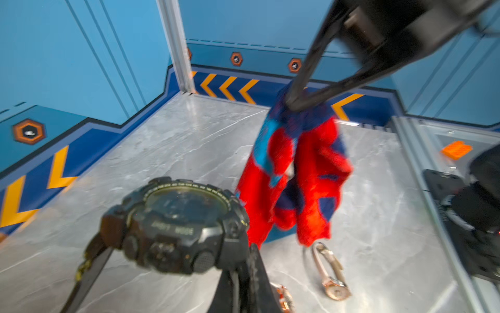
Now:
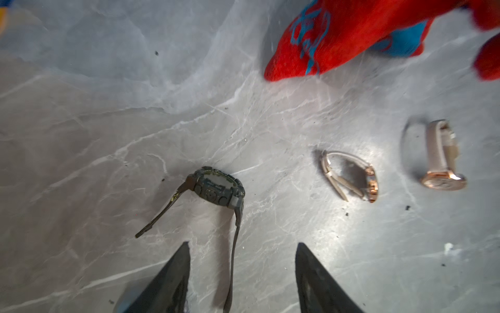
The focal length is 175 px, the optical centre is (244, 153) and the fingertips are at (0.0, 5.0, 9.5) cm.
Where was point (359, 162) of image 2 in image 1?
[276, 285]
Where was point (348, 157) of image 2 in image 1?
[268, 282]
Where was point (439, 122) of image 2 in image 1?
[316, 245]
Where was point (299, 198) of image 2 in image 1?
out of view
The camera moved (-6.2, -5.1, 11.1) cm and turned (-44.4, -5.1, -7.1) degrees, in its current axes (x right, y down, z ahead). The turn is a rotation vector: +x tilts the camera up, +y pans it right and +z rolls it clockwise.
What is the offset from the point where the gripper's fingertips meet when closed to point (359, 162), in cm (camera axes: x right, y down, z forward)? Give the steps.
Same point in image 1: (276, 285)
Lens distortion: small
Corrected for the turn = (276, 285) rotated by (44.4, 5.1, 7.1) degrees = (279, 134)
Disparity in x = 279 - 359 = -80 px
Pixels from centre = 279 - 244 = 35 px
Depth = (focal length * move right - pixels from centre * move ahead) / disparity = (175 * (-6.2) - 35 * 11.1) / (-80) = (-1085 - 388.5) / (-80) = -1473.5 / (-80) = 18.4 cm
Right of the camera = (x - centre x) * depth / focal length = (359 - 244) * 18.4 / 175 = 12.1 cm
Down from the camera = (y - centre y) * depth / focal length = (162 - 153) * 18.4 / 175 = 0.9 cm
Offset = (right, down, depth) - fingertips = (12.1, 0.9, 18.4) - (0.0, 5.0, 9.5) = (12.1, -4.1, 8.9) cm
Would the fingertips close on that exact spot? no
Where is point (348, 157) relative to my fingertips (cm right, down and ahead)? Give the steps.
Same point in image 1: (268, 282)
Lens distortion: small
Corrected for the turn = (268, 282) rotated by (44.4, 5.1, 7.1) degrees = (273, 132)
Disparity in x = 273 - 348 = -75 px
Pixels from centre = 273 - 244 = 29 px
Depth = (focal length * move right - pixels from centre * move ahead) / disparity = (175 * (-6.2) - 29 * 11.1) / (-75) = (-1085 - 321.9) / (-75) = -1406.9 / (-75) = 18.8 cm
Right of the camera = (x - centre x) * depth / focal length = (348 - 244) * 18.8 / 175 = 11.2 cm
Down from the camera = (y - centre y) * depth / focal length = (157 - 153) * 18.8 / 175 = 0.4 cm
Offset = (right, down, depth) - fingertips = (11.2, 0.4, 18.8) - (0.0, 5.0, 9.5) = (11.2, -4.6, 9.3) cm
Would the fingertips close on that exact spot? no
